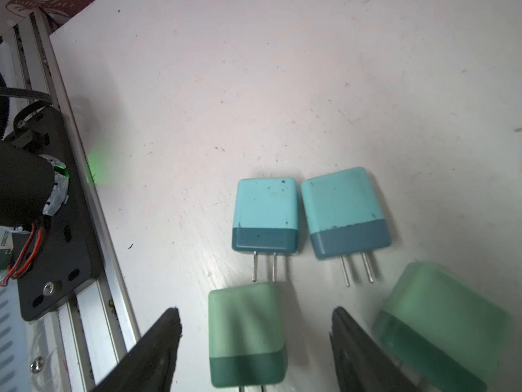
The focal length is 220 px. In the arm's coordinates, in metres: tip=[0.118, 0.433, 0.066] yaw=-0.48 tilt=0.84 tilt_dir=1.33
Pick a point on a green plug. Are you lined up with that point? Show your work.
Green plug: at (245, 326)
Where the gripper would land if lowered straight down: (267, 309)
Offset right in the picture ~ -0.012 m
Offset up in the picture ~ -0.009 m
Picture right, in the arm's axes = (cos(yaw), sin(yaw)) = (cos(-0.48), sin(-0.48)) = (0.887, -0.462)
Picture up, in the arm's axes = (-sin(yaw), cos(yaw)) = (0.462, 0.887)
Move = offset right * picture right + offset up * picture up = -0.012 * (0.887, -0.462) + (-0.009) * (0.462, 0.887) = (-0.015, -0.002) m
New position = tip + move = (0.118, 0.433) + (-0.015, -0.002) = (0.103, 0.431) m
Length of the move = sqrt((-0.015)**2 + (-0.002)**2) = 0.015 m
Lined up (within 0.02 m)? 0.015 < 0.02, so yes
